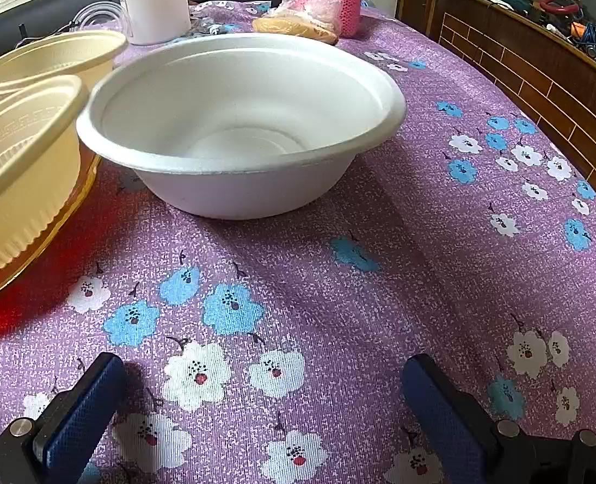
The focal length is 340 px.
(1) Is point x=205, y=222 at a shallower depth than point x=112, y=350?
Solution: no
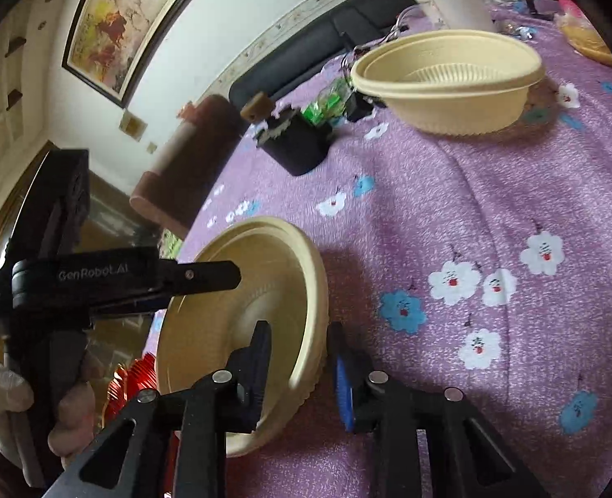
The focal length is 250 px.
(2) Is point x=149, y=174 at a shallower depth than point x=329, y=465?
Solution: no
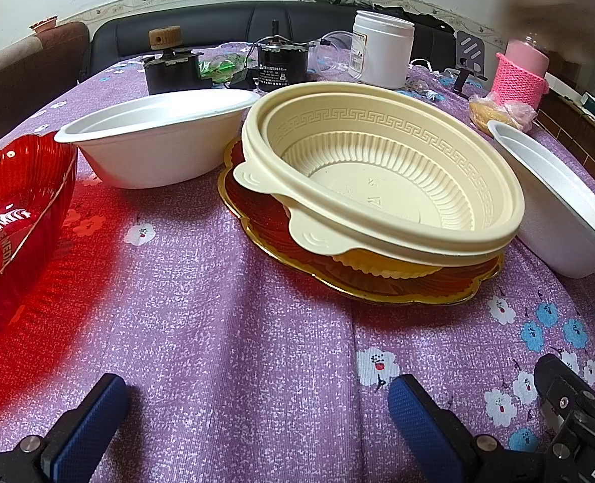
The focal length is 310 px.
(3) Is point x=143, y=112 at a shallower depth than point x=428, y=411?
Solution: no
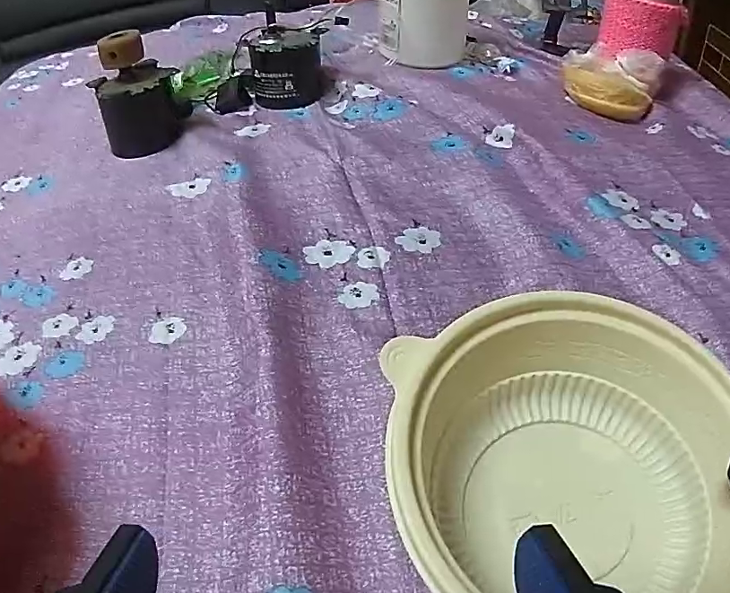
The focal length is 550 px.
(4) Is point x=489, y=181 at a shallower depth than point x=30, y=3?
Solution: yes
